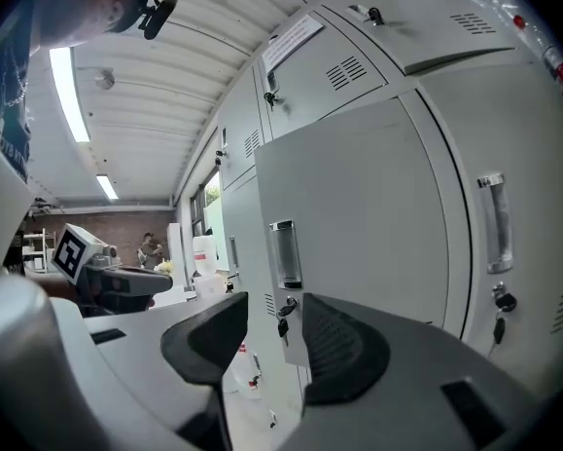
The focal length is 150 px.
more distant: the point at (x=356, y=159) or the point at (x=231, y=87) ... the point at (x=231, y=87)
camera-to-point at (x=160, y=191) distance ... 3550 mm
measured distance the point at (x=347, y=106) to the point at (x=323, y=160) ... 120 mm
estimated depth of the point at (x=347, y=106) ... 199 mm
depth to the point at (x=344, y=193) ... 188 mm
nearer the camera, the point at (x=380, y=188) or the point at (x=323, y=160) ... the point at (x=380, y=188)
